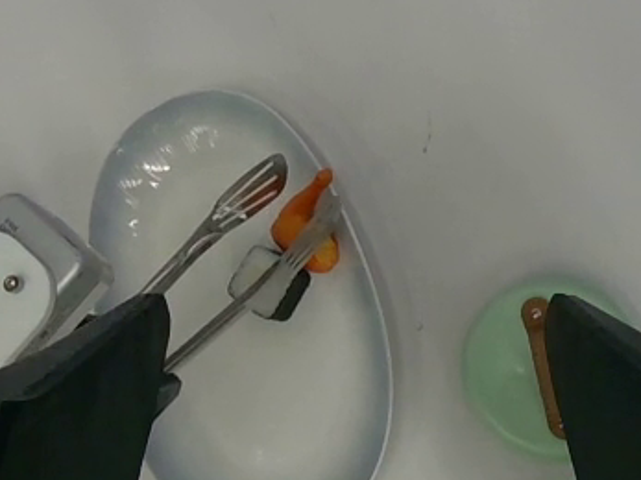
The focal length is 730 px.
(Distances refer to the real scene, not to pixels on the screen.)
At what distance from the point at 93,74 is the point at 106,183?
0.118 meters

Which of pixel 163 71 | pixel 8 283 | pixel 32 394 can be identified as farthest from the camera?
pixel 163 71

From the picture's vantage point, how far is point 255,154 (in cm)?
51.6

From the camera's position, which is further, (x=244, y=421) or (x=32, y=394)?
(x=244, y=421)

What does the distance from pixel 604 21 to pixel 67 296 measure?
0.394m

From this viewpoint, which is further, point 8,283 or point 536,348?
point 536,348

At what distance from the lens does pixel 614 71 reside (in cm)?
46.0

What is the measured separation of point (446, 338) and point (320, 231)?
10.6cm

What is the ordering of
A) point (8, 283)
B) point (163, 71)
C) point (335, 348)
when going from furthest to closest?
point (163, 71), point (335, 348), point (8, 283)

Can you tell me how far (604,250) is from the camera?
0.440m

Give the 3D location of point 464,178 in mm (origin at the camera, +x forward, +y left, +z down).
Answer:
(479, -97, -41)

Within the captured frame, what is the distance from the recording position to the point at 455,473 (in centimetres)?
44.4

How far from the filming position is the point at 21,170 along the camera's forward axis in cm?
60.6

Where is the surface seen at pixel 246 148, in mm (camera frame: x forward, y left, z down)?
(519, 52, -65)

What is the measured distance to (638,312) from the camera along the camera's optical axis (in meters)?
0.426

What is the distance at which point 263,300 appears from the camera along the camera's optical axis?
0.479 m

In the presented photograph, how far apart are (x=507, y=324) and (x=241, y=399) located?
0.186 metres

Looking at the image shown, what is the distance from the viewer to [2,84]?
2.080 ft

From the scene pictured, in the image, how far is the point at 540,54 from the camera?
479 millimetres

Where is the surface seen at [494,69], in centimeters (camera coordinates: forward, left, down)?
(48.8, -12.0, -11.8)

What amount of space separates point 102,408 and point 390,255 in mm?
378

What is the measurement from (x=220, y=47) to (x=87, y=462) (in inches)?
19.41

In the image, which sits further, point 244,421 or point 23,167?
point 23,167
